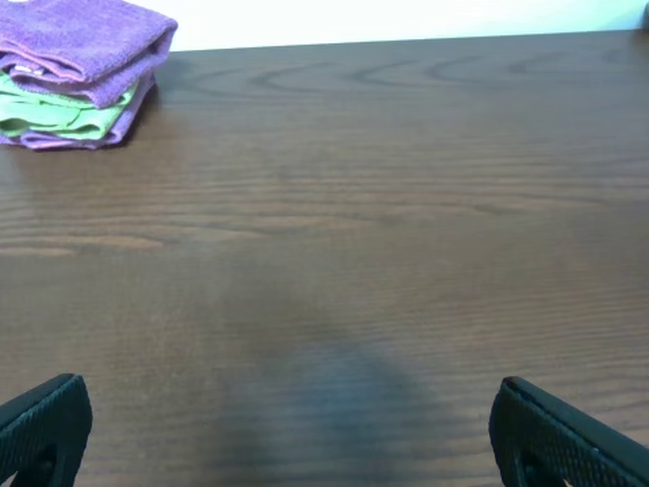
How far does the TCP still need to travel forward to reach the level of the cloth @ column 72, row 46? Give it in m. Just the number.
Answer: 0.335
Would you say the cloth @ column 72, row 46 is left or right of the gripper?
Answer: left
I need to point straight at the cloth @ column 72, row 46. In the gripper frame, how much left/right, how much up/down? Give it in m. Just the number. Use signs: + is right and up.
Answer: [-0.183, 0.060]
